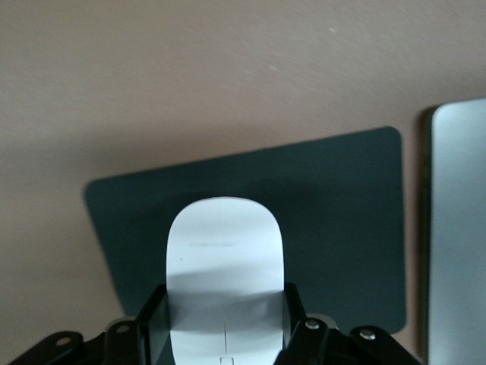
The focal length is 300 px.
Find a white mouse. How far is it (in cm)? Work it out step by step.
Pixel: (225, 266)
Endpoints: (166, 280), (283, 280)
Size in the image = 283 - 166 = 117 px
Physical size ~ 5.8 cm
Distance from the camera = focal length * physical size / size in the image = 300 * 5.8 / 117 = 14.9 cm
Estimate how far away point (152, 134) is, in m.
0.179
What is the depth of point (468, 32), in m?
0.173
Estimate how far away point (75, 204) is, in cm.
18.8
